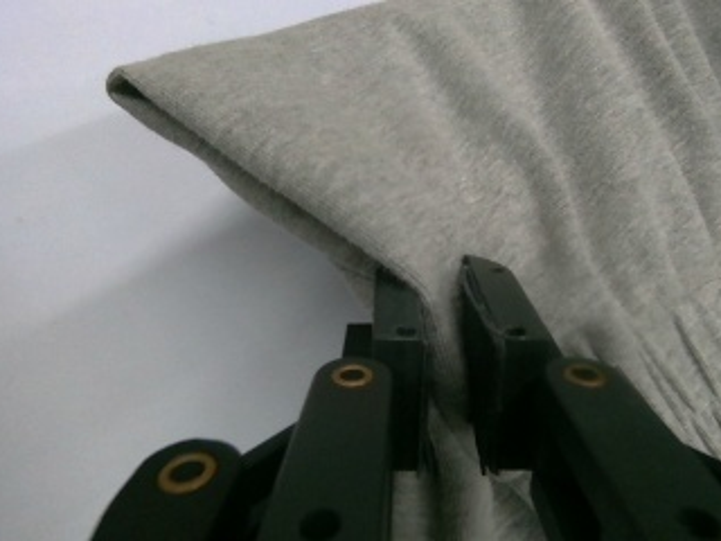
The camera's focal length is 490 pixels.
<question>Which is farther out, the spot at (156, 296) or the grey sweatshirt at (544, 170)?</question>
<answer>The more distant is the spot at (156, 296).</answer>
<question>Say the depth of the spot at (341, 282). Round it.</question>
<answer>Close to 19 centimeters.</answer>
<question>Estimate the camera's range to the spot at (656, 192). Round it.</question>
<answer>It's roughly 16 centimeters from the lens.</answer>
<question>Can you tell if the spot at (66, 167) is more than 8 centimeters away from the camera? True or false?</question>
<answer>True</answer>
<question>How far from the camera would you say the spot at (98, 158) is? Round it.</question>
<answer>Its depth is about 19 centimeters.</answer>
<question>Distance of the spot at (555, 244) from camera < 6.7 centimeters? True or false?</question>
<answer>False</answer>
